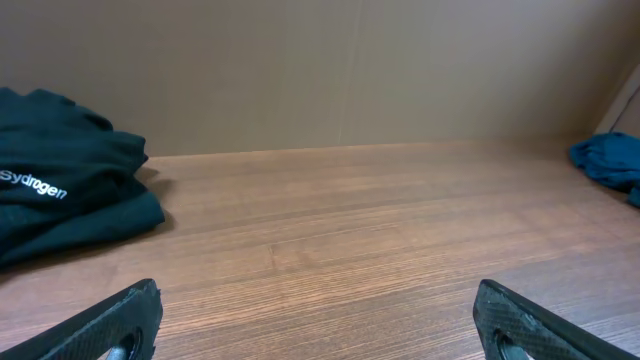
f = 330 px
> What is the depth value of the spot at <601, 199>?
551 mm
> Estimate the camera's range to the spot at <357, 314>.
310 mm
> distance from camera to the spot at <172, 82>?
518 mm
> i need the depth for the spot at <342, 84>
604 mm
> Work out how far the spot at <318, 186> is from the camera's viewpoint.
519 mm
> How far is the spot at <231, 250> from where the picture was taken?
375 mm
